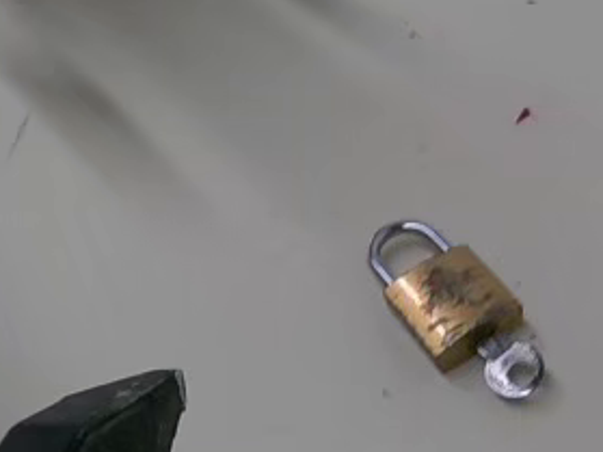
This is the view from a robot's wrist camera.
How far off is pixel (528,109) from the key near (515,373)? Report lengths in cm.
Roughly 8.5 centimetres.
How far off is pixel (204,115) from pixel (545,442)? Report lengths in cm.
Roughly 14.1 centimetres.
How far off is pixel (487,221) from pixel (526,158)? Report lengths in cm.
Roughly 2.3 centimetres.
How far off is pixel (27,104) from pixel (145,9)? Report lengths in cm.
Roughly 5.2 centimetres.
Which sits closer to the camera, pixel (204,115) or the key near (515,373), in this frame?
The key near (515,373), it seems.
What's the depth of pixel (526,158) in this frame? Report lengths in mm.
It's 213 millimetres away.
